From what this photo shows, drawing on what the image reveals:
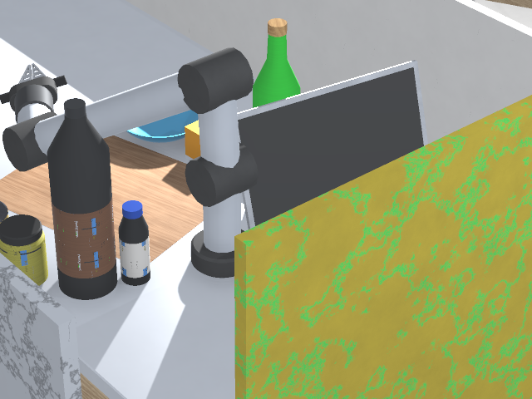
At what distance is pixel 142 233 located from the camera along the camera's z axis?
2135mm

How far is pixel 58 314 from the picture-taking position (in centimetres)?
144.5

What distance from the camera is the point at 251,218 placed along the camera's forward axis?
2.23 meters

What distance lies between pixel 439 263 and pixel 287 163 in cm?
47.4

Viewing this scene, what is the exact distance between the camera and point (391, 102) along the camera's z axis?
232.2cm

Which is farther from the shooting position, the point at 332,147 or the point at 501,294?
the point at 332,147

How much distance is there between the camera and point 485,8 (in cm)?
232.0

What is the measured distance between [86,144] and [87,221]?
120 millimetres

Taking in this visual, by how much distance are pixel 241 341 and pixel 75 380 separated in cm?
23.7

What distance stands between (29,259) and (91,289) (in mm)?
101

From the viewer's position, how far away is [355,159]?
230.9cm

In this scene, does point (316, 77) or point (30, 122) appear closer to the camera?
point (30, 122)

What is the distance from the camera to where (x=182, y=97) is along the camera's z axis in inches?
81.72

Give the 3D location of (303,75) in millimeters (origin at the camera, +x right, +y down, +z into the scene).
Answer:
(71, -234, 2736)

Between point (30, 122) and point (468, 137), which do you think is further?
point (30, 122)

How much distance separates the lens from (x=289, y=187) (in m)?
2.26

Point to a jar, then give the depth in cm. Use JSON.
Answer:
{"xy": [25, 246], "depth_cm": 212.4}

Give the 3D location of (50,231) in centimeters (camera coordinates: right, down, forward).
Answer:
(-34.1, 5.1, 229.7)
